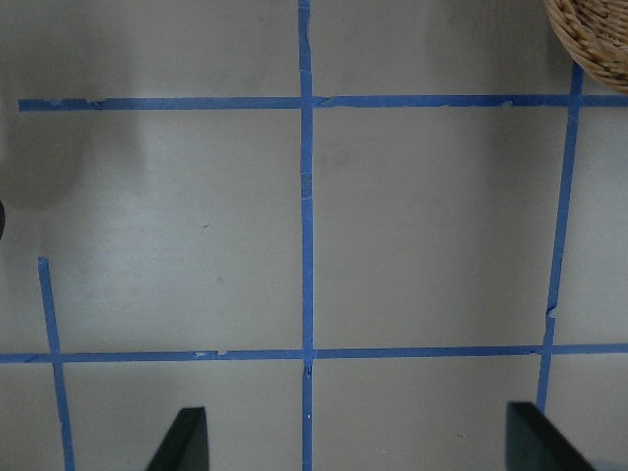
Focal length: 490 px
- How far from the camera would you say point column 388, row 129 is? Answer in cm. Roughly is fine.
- 44 cm.
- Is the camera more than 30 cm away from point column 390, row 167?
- Yes.
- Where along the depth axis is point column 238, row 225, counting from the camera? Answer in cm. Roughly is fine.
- 45 cm.
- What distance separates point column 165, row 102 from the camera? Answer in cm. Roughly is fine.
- 43 cm.
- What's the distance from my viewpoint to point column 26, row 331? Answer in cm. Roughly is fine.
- 47 cm.
